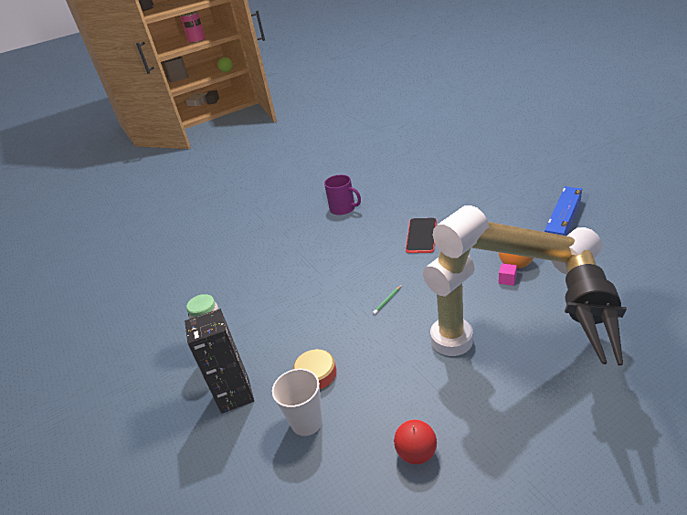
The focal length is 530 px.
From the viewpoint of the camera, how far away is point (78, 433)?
1059 millimetres

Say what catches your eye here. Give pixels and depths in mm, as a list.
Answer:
- block (507, 274): 1187 mm
- phone (420, 236): 1397 mm
- box (218, 360): 965 mm
- can (318, 365): 1054 mm

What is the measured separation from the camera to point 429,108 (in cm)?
208.5

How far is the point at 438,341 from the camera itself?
3.470ft

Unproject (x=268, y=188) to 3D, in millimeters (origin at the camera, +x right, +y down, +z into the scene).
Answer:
(-249, -228, 1759)

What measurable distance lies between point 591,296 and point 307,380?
1.677ft

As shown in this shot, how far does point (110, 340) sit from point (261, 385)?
0.438 metres

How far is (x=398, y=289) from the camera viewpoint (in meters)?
1.247

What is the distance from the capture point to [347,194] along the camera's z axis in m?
1.527

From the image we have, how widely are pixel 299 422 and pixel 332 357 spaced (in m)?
0.172

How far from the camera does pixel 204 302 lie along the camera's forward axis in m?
1.086

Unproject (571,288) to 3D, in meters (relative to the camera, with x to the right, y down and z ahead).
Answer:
(0.386, 0.052, 0.890)

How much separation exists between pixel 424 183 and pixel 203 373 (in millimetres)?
935

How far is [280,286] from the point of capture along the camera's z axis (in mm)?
1334

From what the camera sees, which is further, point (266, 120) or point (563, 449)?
point (266, 120)

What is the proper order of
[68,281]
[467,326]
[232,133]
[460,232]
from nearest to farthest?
[460,232] < [467,326] < [68,281] < [232,133]

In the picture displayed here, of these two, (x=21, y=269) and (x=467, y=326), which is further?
(x=21, y=269)

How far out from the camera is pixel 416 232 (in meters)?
1.413
